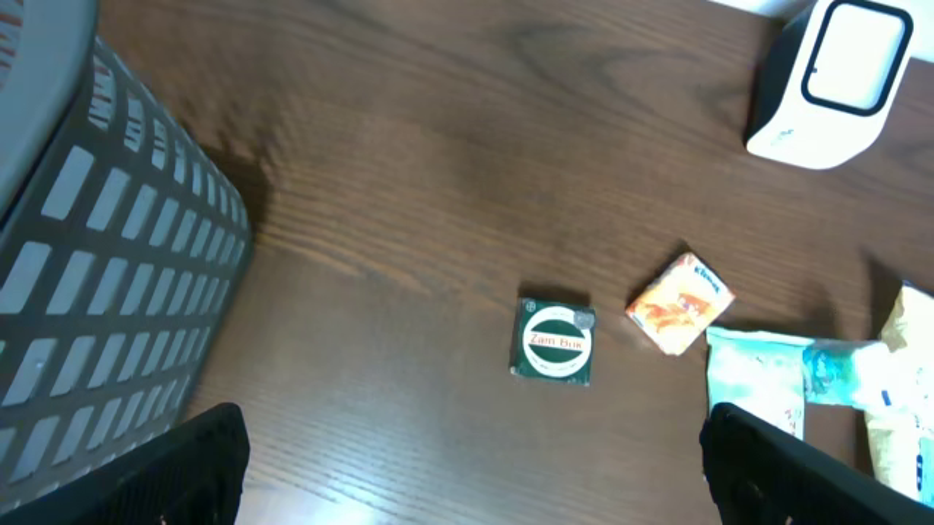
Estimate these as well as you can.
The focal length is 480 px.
Which way must the grey basket located at (124, 226) move to reach the orange packet, left or right?
=> right
In this wrist-camera image, is the grey basket located at (124, 226) closer to the camera than the orange packet or farther from it?
=> closer
Compared with 11cm, is the orange packet wider?
=> no
